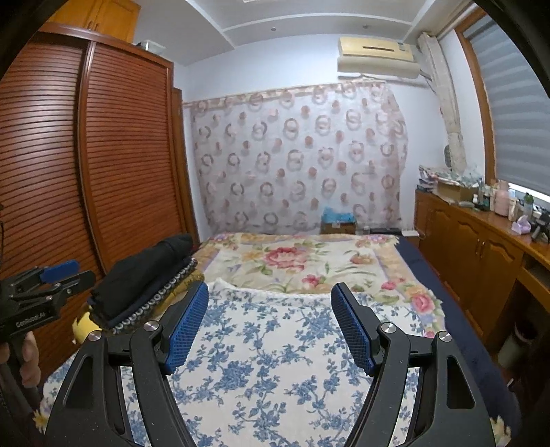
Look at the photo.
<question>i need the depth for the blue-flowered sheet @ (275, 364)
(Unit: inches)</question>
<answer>11.5 in</answer>
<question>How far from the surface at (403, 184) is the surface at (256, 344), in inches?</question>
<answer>84.7 in</answer>
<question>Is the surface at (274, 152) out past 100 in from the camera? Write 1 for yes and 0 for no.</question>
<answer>0</answer>
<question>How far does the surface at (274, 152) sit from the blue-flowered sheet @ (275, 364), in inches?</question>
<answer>78.4 in</answer>
